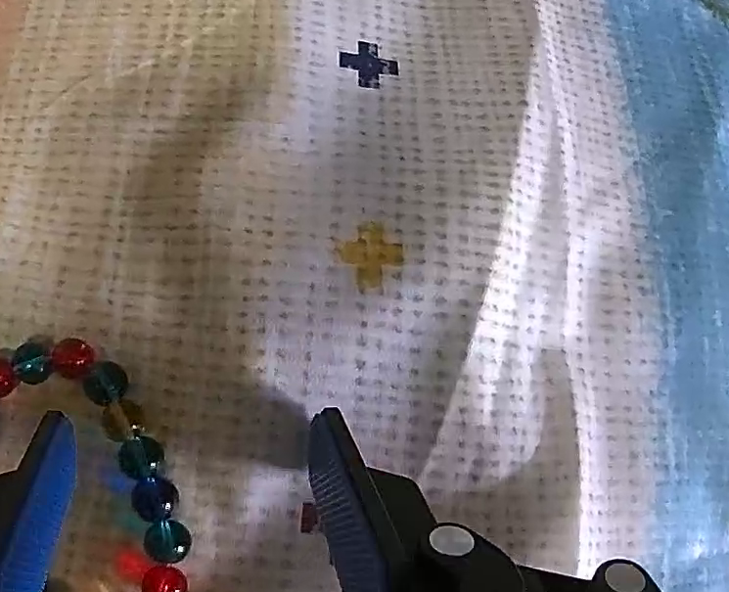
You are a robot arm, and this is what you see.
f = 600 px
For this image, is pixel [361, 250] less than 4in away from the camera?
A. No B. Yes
A
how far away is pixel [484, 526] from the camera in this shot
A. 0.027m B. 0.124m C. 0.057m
B
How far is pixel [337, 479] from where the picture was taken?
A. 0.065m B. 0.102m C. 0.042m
B
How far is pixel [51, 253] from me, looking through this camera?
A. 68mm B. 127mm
B
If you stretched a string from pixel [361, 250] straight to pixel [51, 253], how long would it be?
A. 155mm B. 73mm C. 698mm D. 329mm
B
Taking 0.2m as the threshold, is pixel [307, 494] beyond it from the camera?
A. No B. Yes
A
